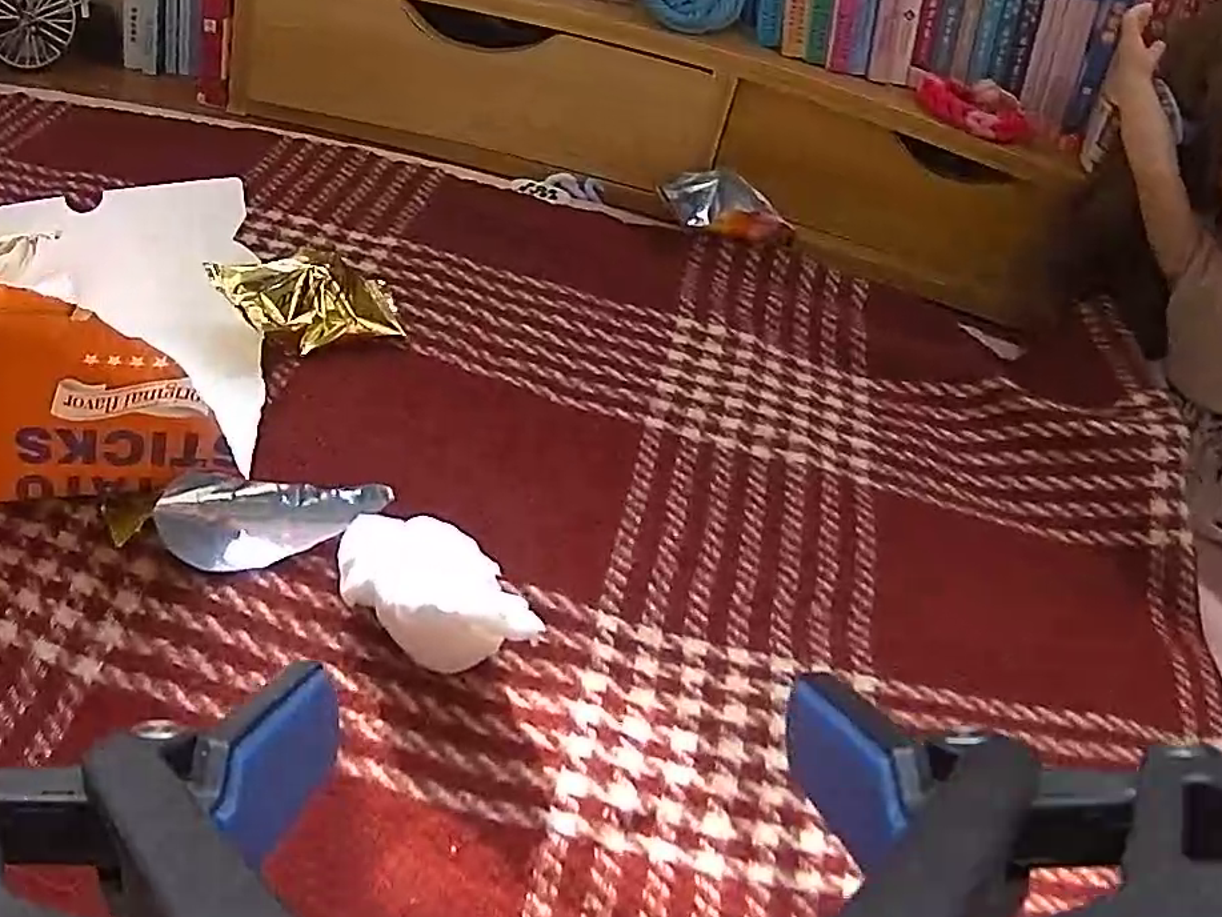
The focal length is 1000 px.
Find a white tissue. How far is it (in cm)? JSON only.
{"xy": [423, 577], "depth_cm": 24.1}
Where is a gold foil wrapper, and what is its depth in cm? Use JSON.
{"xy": [319, 300], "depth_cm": 33.4}
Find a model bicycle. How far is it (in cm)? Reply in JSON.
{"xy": [23, 11], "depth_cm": 48.1}
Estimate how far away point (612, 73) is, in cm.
45.5
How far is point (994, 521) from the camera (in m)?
0.349
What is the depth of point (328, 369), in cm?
33.2
